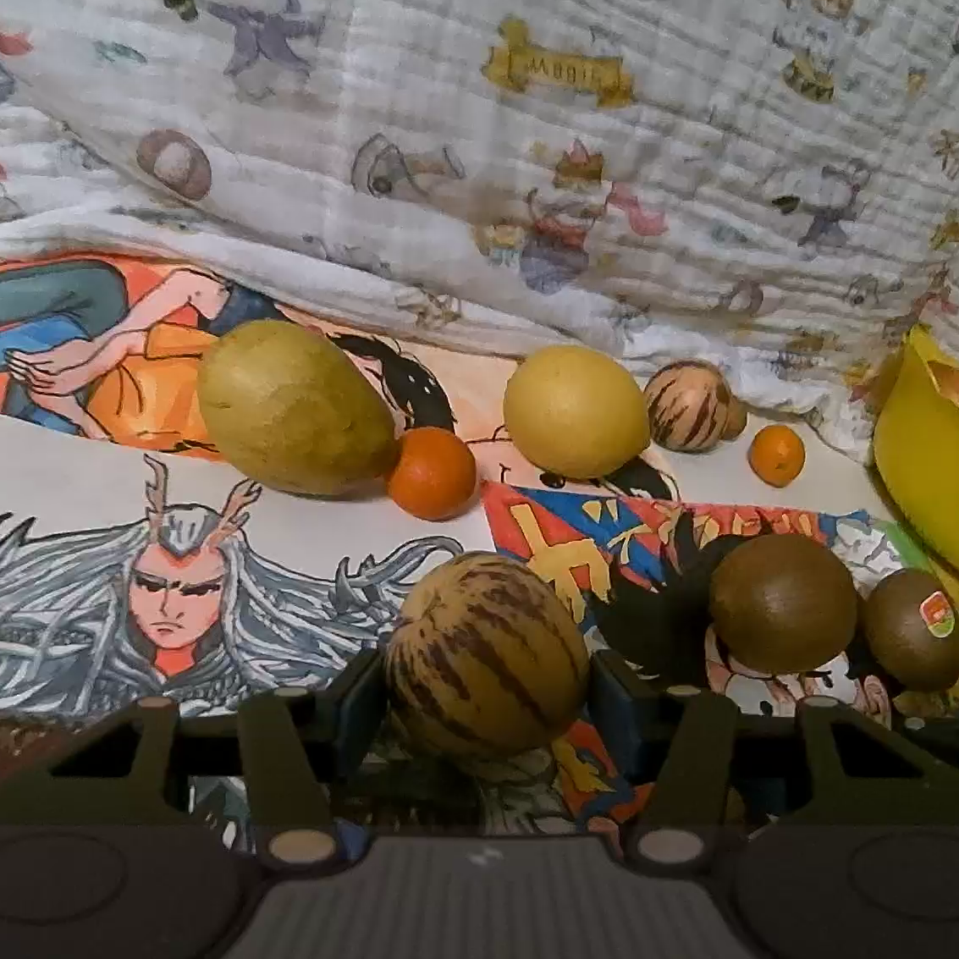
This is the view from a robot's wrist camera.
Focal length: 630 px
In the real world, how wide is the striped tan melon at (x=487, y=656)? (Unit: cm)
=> About 4.6 centimeters.
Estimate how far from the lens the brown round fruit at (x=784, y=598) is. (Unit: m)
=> It's about 0.211 meters away.
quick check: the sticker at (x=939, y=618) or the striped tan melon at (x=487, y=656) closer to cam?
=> The striped tan melon, I think.
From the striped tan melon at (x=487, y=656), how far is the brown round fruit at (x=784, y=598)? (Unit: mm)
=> Best guess: 137 millimeters.
